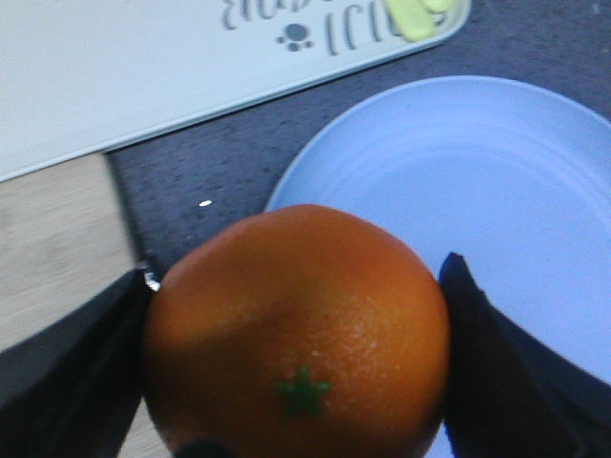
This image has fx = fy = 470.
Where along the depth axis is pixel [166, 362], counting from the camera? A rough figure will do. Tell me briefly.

Roughly 91 mm.

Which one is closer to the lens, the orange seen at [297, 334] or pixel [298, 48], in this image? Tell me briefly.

Looks like the orange seen at [297, 334].

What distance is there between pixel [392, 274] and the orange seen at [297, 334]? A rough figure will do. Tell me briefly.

Around 24 mm.

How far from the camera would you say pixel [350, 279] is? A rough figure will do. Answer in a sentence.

It's roughly 91 mm from the lens.

